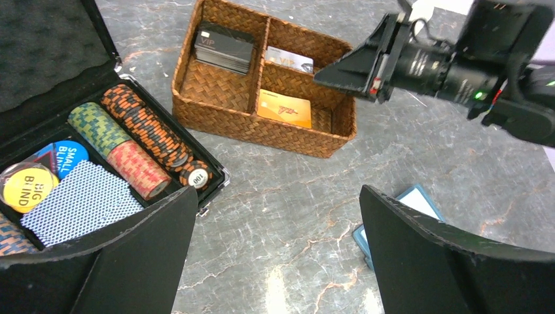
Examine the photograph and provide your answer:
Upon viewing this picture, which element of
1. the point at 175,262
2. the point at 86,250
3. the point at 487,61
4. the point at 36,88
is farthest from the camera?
the point at 36,88

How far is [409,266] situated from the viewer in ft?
0.30

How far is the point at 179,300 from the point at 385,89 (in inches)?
13.96

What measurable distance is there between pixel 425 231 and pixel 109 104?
1.251 feet

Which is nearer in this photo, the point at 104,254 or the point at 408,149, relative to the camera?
the point at 104,254

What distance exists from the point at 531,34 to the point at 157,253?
348 millimetres

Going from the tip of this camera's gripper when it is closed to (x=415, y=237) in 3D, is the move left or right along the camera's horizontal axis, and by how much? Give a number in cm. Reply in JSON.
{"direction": "right", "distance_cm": 4.4}

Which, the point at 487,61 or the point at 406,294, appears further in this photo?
the point at 487,61

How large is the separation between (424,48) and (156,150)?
0.34 meters

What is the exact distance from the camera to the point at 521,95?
10.85 inches

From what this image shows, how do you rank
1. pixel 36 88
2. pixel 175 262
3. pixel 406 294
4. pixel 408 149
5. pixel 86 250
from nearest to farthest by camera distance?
pixel 86 250 < pixel 406 294 < pixel 175 262 < pixel 36 88 < pixel 408 149

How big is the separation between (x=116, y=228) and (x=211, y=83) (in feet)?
1.28

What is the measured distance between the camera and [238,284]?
0.36 meters

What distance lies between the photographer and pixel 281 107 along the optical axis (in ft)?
1.49

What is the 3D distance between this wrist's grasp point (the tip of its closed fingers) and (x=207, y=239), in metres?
0.26

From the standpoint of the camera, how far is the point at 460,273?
0.218 ft

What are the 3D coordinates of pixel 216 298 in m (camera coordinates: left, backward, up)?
(0.081, -0.348, -0.173)

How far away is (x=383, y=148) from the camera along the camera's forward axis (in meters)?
0.52

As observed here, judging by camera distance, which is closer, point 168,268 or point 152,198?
point 168,268

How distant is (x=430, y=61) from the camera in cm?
32.0

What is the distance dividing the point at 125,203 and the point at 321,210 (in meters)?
0.27

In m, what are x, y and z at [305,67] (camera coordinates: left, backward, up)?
(-0.042, -0.500, 0.161)

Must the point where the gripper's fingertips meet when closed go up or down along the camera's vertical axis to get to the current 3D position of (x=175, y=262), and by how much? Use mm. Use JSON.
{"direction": "down", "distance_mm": 25}

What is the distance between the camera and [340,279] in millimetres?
407

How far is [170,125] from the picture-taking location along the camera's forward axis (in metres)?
0.38

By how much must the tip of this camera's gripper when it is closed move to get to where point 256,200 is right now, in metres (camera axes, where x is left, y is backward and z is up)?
(0.035, -0.261, -0.043)

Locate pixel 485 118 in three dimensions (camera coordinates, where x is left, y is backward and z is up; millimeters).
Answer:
(-220, -305, 43)
